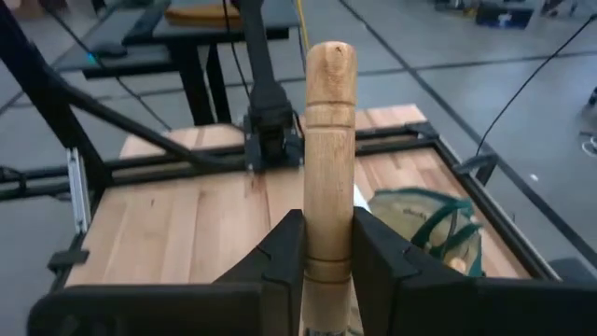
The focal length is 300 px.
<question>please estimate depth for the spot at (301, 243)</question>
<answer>Roughly 8 centimeters.</answer>
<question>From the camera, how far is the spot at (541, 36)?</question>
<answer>I'd say 337 centimeters.</answer>
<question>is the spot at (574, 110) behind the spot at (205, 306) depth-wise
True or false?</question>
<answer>True.</answer>
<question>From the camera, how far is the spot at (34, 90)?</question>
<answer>Maybe 47 centimeters.</answer>
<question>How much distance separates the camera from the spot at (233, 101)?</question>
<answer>Depth: 241 centimeters.</answer>
